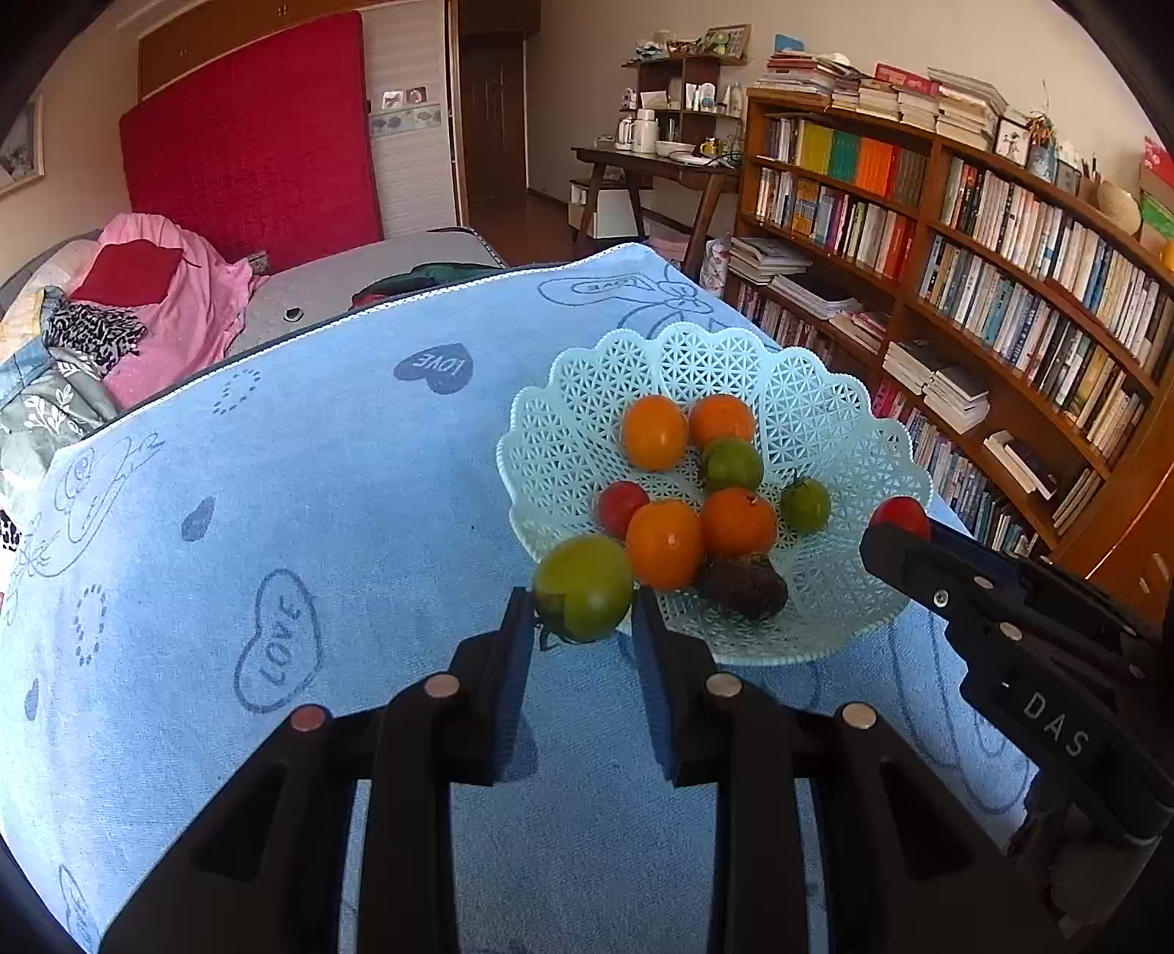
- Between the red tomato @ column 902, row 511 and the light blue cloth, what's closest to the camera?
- the red tomato
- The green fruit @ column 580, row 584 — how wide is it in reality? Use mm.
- 27 millimetres
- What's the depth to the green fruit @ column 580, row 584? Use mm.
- 113 millimetres
